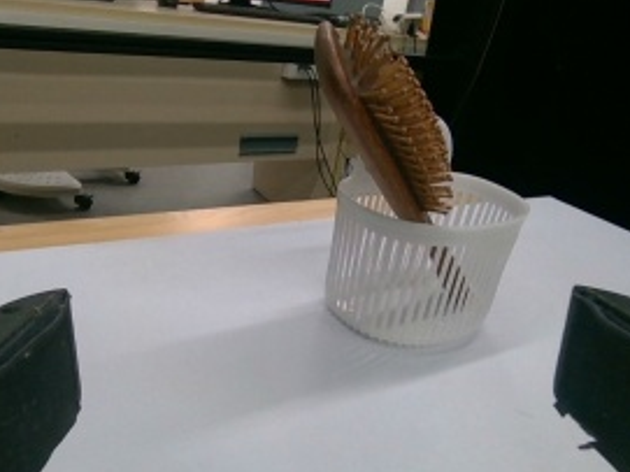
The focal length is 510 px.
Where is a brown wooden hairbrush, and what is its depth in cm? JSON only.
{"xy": [370, 84], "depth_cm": 24.6}
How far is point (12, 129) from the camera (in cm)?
130.1
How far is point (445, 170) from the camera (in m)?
0.29
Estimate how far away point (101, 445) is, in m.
0.25
